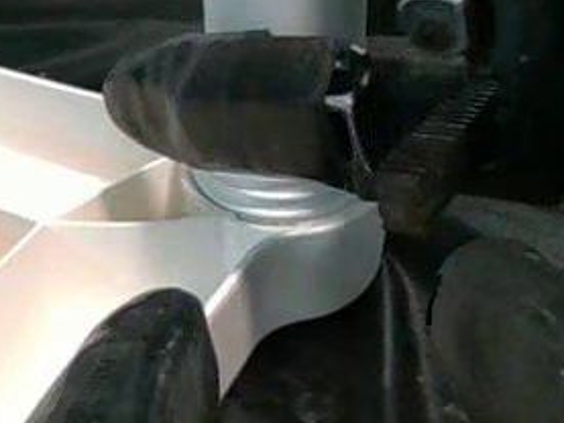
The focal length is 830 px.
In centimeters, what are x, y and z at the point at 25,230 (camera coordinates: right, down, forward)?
(-5.9, 0.4, 19.1)

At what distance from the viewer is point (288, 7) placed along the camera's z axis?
0.167 m

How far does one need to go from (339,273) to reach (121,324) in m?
0.118

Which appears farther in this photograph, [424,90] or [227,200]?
[227,200]

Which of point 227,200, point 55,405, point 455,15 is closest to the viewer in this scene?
point 55,405

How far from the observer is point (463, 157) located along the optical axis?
137 millimetres

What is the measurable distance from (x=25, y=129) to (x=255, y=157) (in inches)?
3.99

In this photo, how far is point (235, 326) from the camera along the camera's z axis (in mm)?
184

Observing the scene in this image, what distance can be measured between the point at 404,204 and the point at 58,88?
126mm

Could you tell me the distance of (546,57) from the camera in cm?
13.1

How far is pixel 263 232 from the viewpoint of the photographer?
18.8 centimetres

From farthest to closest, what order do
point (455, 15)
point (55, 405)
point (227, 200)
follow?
point (227, 200)
point (455, 15)
point (55, 405)

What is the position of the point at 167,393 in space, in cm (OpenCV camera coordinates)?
(-1.0, 1.6, 7.5)

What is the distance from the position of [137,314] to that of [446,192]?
0.219ft

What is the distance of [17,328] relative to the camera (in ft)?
0.579

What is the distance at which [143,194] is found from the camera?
20.2 cm

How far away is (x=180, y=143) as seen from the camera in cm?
17.6

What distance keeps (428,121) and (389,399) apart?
76 millimetres

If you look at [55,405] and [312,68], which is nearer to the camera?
[55,405]

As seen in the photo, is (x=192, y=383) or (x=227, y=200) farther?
(x=227, y=200)

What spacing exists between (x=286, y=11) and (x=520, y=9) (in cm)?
5.3

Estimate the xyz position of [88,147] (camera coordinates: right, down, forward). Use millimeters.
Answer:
(-54, -18, 231)

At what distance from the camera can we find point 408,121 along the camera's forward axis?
0.472ft
